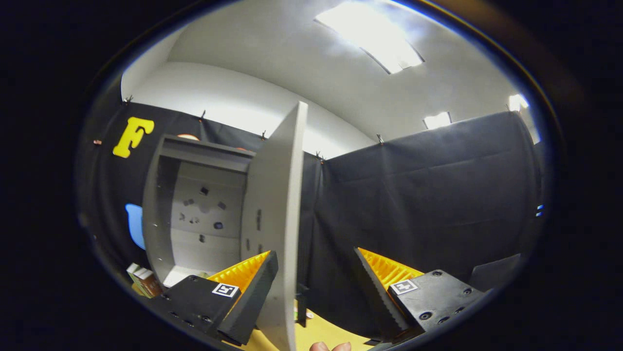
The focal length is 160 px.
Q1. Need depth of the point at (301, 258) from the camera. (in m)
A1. around 1.223 m

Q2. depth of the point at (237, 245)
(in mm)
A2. around 650 mm

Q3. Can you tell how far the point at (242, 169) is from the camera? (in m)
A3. around 0.421 m

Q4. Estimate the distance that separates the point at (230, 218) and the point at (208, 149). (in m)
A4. around 0.447 m

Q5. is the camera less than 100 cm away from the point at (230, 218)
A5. yep

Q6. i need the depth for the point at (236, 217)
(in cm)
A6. around 69.4 cm

